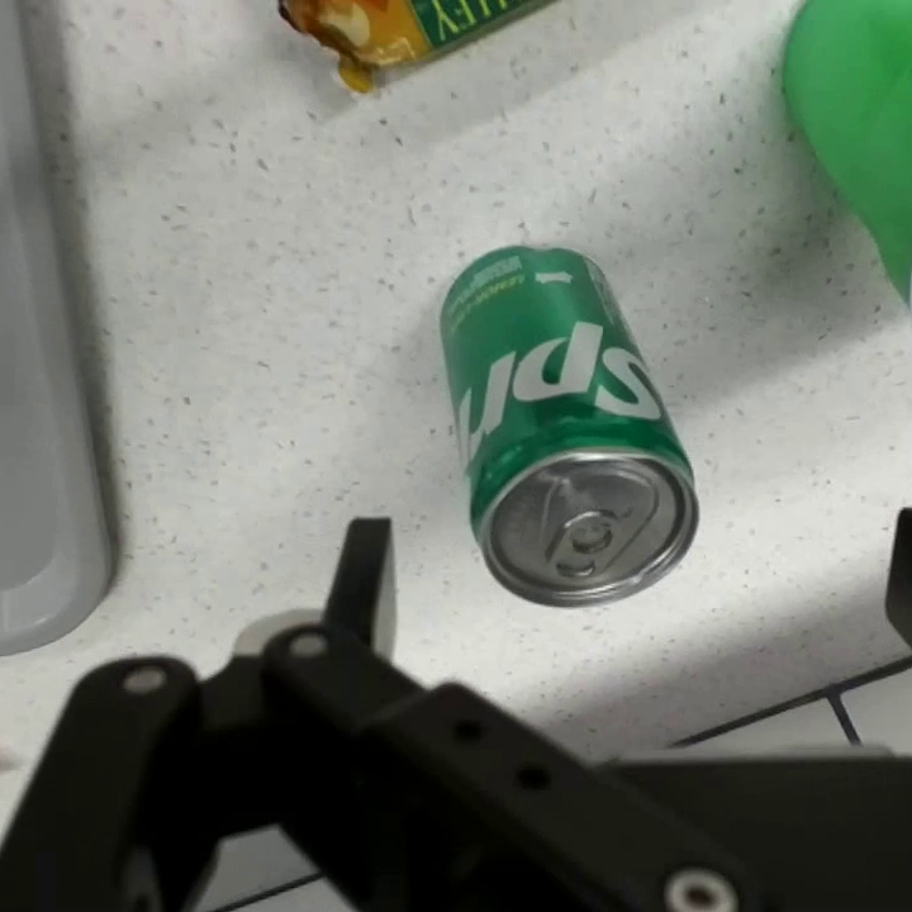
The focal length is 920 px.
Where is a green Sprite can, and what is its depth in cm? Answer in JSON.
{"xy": [576, 466], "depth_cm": 21.2}
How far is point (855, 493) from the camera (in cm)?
37.3
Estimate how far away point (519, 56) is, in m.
0.255
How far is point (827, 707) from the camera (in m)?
0.448
